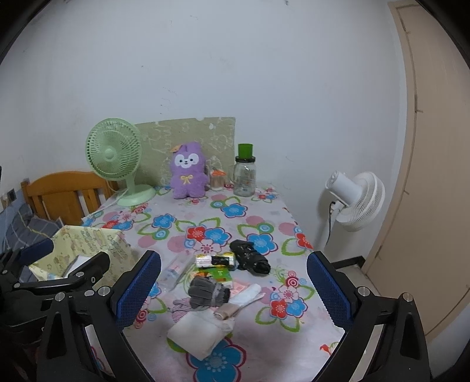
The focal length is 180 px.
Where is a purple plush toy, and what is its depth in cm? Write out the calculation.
Pixel: (188, 181)
Edge pixels: (171, 171), (204, 169)
Span in the image = sqrt((204 - 171)**2 + (171 - 169)**2) = 33 px
Real span ~ 12.1 cm
Distance from the camera = focal length * real span / span in the image = 180 * 12.1 / 33 = 66.0 cm
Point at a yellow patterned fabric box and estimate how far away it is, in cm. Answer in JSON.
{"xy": [105, 239], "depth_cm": 30.3}
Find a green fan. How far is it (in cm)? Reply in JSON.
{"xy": [113, 142], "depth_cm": 45.4}
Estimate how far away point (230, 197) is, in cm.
66.0
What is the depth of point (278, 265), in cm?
36.2
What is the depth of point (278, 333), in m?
0.221
